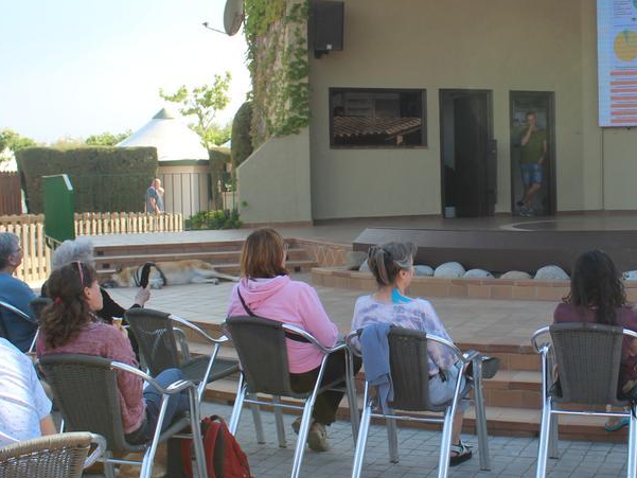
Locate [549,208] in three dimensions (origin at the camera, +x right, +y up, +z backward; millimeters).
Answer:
(3399, 450, -14866)

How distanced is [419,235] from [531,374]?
3666 mm

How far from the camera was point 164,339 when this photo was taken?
16.8 ft

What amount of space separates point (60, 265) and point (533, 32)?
37.6ft

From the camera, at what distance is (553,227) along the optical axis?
9584mm

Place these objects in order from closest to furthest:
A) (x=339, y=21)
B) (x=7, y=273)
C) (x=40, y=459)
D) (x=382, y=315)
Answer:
(x=40, y=459), (x=382, y=315), (x=7, y=273), (x=339, y=21)

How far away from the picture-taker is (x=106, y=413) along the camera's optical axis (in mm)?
3894

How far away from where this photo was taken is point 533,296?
8.06 meters

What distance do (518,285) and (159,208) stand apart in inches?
631

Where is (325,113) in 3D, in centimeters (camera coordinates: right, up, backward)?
(11, 170, -1399)

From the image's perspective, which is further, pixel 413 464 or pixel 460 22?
pixel 460 22

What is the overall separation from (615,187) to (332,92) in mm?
4396

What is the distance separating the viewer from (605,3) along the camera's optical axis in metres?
13.7

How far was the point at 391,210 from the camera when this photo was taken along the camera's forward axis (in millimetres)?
14388

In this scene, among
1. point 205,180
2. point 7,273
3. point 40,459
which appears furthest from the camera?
point 205,180

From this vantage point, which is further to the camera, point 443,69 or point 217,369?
point 443,69

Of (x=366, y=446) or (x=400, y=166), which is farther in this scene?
(x=400, y=166)

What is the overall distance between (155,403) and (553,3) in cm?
1187

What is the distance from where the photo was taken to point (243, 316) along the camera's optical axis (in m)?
4.79

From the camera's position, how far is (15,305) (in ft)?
18.2

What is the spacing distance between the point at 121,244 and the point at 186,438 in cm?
853

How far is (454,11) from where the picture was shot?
14242 millimetres

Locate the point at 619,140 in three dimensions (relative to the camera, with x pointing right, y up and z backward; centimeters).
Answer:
(438, 144, -1458)
